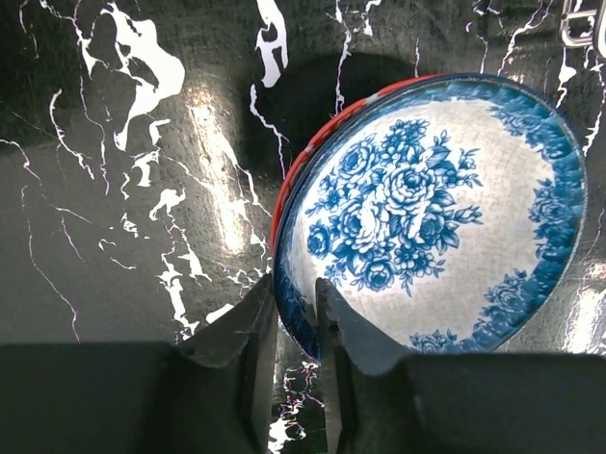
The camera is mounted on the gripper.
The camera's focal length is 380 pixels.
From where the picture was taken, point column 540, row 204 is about 14.6 cm away.
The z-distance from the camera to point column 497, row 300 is 16.3 cm.
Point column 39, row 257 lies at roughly 19.4 cm from the camera.
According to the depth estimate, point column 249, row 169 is 18.4 cm from the camera.
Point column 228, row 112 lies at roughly 17.1 cm from the camera.
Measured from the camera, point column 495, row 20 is 16.5 cm away.
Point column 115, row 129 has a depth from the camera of 17.0 cm.
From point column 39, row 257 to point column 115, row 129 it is 8.4 cm.
